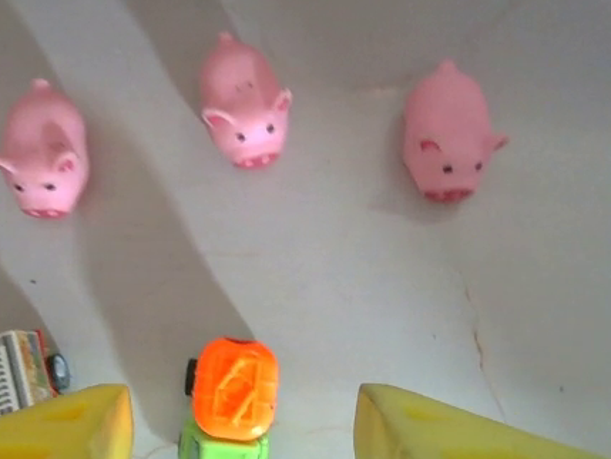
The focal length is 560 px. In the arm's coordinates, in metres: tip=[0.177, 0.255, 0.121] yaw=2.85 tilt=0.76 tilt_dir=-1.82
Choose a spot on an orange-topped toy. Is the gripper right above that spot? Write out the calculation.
Orange-topped toy: at (232, 402)
Going straight down, the gripper lands at: (252, 402)
Offset right in the picture ≈ -0.006 m
Offset up in the picture ≈ -0.001 m
Picture right, in the arm's axes = (cos(yaw), sin(yaw)) = (cos(2.85), sin(2.85)) = (-0.958, 0.287)
Picture up, in the arm's axes = (-sin(yaw), cos(yaw)) = (-0.287, -0.958)
Move = offset right × picture right + offset up × picture up = -0.006 × (-0.958, 0.287) + (-0.001) × (-0.287, -0.958) = (0.006, -0.001) m
New position = tip + move = (0.177, 0.255) + (0.006, -0.001) = (0.183, 0.254) m
Length of the move = √(0.006² + (-0.001)²) = 0.006 m
Lined up (within 0.02 m)? 0.006 < 0.02, so yes
